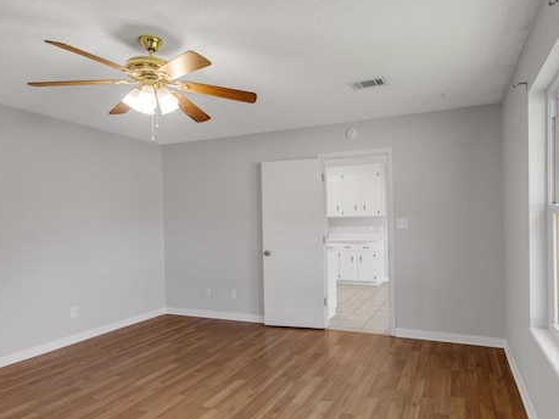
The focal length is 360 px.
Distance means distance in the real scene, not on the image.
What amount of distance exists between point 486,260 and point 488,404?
63.1 inches

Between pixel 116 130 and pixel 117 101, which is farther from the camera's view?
pixel 116 130

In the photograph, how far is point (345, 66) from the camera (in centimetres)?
275

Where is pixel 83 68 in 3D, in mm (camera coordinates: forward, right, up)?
(2846, -1440, 1044)

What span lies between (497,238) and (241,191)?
3216 mm

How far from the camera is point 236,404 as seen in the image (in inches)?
106

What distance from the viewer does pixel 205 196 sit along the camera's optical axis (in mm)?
5298

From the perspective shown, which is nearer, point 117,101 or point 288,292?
point 117,101

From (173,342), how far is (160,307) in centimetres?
141

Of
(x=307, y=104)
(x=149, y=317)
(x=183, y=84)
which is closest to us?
(x=183, y=84)

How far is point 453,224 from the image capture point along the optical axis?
374 centimetres

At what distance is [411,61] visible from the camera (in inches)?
103

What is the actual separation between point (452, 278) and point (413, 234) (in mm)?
629

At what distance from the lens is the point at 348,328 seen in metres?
4.37

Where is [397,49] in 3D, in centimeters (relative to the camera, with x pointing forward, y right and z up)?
(244, 83, 111)

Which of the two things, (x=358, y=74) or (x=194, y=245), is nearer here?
(x=358, y=74)

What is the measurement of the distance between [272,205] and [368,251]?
3.08 meters

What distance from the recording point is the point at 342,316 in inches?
194

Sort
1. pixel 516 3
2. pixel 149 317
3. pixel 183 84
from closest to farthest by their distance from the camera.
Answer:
pixel 516 3
pixel 183 84
pixel 149 317

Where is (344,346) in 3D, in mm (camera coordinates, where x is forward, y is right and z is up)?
(3775, 708, -1481)

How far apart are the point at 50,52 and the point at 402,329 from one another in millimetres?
4054

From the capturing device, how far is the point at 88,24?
2.24m

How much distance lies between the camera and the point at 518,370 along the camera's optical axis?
2.64m
